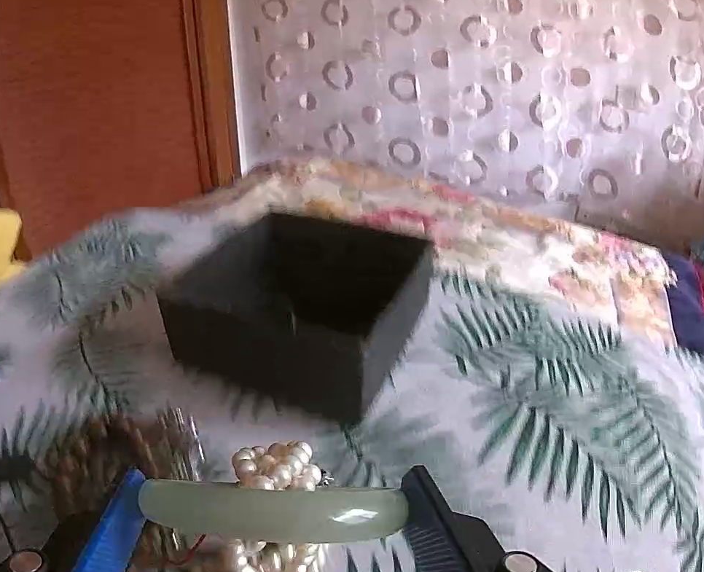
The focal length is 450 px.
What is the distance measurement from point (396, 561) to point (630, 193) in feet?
6.842

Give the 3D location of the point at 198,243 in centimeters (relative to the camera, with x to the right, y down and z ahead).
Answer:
(-14.4, -4.4, 41.1)

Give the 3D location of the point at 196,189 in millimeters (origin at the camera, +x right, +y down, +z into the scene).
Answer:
(-487, -325, 1368)

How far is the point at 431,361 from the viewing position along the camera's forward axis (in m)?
0.276

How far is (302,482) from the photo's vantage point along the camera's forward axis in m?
0.170

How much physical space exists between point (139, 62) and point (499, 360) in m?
1.178

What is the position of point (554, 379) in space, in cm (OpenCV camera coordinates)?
(13.2, 5.4, 26.4)

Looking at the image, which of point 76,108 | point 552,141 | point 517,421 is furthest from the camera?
point 552,141

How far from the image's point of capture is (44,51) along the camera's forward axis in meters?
0.729

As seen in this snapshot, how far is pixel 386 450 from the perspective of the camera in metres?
0.216

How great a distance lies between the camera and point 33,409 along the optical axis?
0.728 feet

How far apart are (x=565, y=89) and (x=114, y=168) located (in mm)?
1749

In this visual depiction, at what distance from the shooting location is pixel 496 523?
180 mm

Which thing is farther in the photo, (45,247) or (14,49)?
(45,247)

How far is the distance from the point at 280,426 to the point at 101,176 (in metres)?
1.032

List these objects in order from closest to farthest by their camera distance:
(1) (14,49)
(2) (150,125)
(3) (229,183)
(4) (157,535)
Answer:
(4) (157,535), (1) (14,49), (2) (150,125), (3) (229,183)

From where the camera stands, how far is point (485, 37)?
1.682 m

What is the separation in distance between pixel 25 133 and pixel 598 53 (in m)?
2.023

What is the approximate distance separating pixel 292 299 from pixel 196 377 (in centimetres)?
10.2

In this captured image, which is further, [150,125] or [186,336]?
[150,125]

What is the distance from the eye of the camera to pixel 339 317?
0.323 meters

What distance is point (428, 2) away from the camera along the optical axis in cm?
168.9

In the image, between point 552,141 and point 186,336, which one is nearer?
point 186,336
